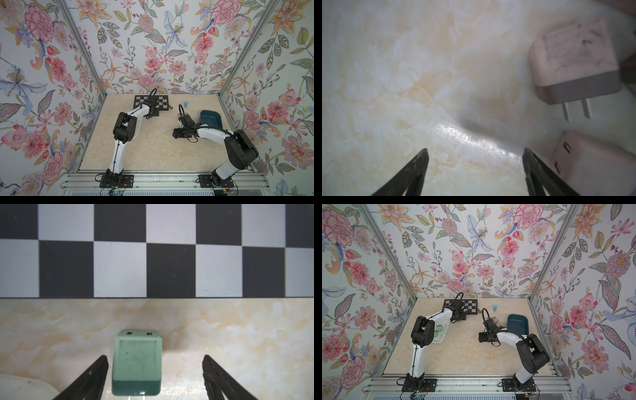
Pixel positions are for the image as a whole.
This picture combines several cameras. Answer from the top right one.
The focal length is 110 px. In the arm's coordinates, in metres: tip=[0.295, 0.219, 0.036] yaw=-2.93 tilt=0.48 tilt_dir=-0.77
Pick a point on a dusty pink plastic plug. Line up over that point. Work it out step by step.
Dusty pink plastic plug: at (573, 55)
Going straight down, the gripper lands at: (483, 144)
Error right in the image ≈ 0.063 m
Error up in the image ≈ 0.076 m
Image right, in the arm's axes = (cos(yaw), sin(yaw)) = (cos(-2.93), sin(-2.93)) = (-0.978, -0.210)
Image up, in the arm's axes = (-sin(yaw), cos(yaw)) = (0.210, -0.978)
Move = error right × image right + error up × image up = 0.063 × (-0.978, -0.210) + 0.076 × (0.210, -0.978) = (-0.046, -0.088) m
New position = tip + move = (0.295, 0.219) + (-0.046, -0.088) = (0.249, 0.131) m
Distance to move = √((-0.046)² + (-0.088)²) = 0.099 m
Lined up before moving (within 0.02 m)? 0.099 ≥ 0.02, so no
